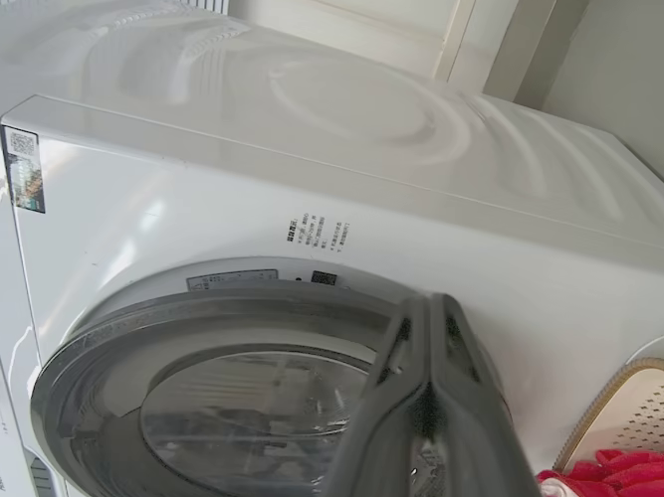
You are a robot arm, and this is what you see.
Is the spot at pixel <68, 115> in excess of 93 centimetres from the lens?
no
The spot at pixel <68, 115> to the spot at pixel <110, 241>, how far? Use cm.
10.0 centimetres
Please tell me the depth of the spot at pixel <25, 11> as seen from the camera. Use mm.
546 millimetres
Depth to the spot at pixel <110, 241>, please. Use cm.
42.0 centimetres
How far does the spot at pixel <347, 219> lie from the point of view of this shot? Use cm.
38.9 centimetres
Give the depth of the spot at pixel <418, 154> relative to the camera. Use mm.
479 millimetres
